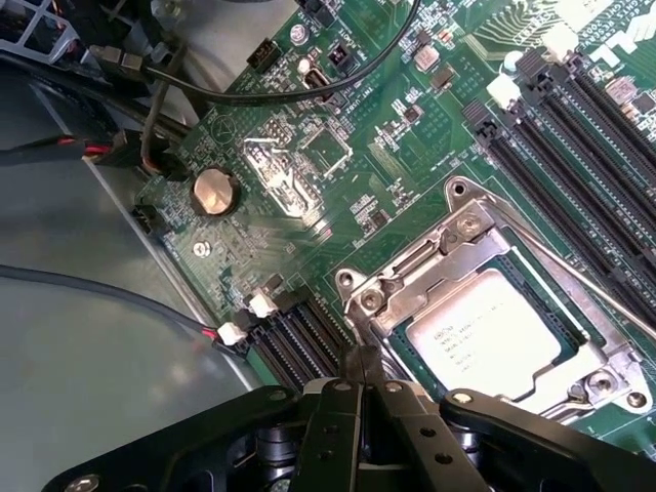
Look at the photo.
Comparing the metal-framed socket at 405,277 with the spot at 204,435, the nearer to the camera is the spot at 204,435.
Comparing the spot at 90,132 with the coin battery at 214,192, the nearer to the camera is the coin battery at 214,192.
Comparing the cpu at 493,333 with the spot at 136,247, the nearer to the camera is the cpu at 493,333.
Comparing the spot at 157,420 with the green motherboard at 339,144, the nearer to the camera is the spot at 157,420.
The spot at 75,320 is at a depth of 13.6 cm.
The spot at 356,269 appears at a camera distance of 16.5 cm.
